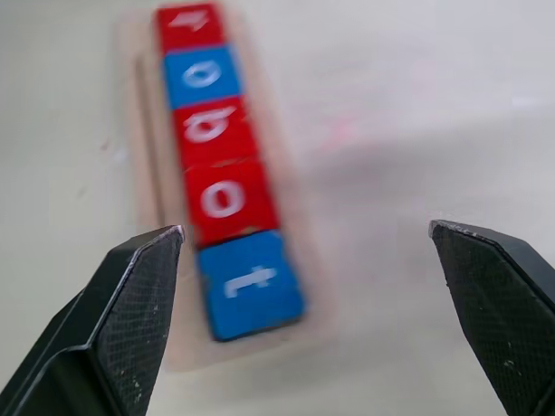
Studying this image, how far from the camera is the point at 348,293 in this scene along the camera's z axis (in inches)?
4.91

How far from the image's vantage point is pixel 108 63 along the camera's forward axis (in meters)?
0.166

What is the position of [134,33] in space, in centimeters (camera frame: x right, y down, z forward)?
(-6.9, -8.5, 17.2)

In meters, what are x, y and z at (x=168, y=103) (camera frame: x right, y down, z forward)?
(-0.047, -0.045, 0.153)

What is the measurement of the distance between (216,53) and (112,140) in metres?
0.060

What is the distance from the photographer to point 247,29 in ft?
0.574

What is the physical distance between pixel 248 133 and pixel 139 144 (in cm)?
4.6

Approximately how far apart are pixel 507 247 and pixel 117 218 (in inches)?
5.02

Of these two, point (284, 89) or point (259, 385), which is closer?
point (259, 385)

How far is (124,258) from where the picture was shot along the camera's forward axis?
0.234ft

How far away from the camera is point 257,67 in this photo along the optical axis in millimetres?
165

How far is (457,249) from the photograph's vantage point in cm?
8.9

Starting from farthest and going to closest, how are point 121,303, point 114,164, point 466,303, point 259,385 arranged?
1. point 114,164
2. point 259,385
3. point 466,303
4. point 121,303

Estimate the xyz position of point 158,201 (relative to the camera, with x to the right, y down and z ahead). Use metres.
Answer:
(-0.046, -0.003, 0.139)

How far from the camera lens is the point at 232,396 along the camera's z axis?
0.359 ft

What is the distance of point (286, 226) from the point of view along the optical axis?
0.442 ft

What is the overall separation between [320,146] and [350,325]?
2.84 inches

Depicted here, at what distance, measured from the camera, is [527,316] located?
64 mm

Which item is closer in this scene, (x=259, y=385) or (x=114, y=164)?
(x=259, y=385)

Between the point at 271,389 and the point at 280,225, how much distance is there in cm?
5.6

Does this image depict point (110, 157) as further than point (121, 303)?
Yes

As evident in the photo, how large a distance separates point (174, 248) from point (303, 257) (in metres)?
0.052

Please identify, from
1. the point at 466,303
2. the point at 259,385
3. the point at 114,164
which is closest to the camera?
the point at 466,303
